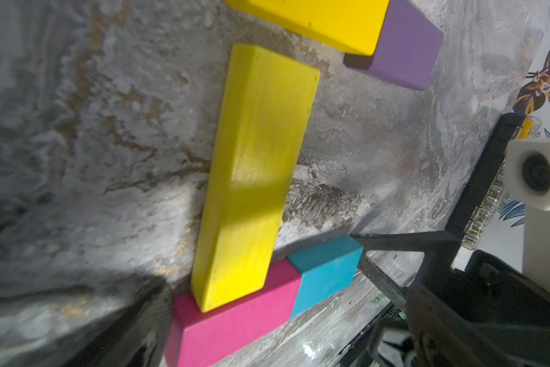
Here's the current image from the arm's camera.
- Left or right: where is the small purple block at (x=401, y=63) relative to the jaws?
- Looks like right.
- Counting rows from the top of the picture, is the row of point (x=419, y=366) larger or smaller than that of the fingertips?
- The row number is larger for point (x=419, y=366).
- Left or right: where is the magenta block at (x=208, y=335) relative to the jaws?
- Looks like left.
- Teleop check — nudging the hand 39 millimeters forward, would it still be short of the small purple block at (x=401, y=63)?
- yes
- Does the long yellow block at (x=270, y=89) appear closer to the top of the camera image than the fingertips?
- Yes.
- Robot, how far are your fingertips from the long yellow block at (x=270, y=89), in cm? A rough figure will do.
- Distance is 7 centimeters.
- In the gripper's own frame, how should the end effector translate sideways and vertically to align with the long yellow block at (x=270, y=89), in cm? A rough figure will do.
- Go 1 centimeter left and 7 centimeters up.
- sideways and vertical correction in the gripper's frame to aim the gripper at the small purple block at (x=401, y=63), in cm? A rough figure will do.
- Move 5 centimeters right and 7 centimeters up.
